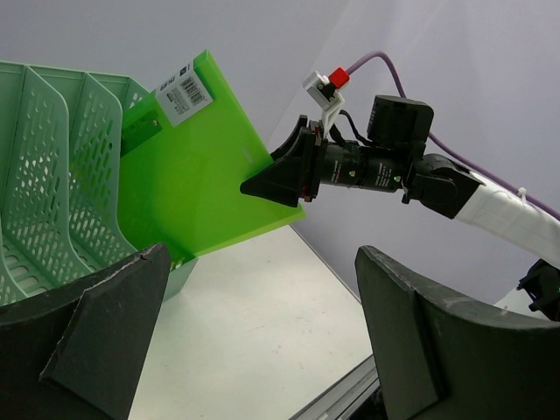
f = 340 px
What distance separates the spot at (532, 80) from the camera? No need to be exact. Around 70 centimeters
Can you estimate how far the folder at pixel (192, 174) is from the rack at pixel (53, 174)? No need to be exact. Around 17 centimeters
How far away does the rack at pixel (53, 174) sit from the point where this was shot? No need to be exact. Around 43 centimeters
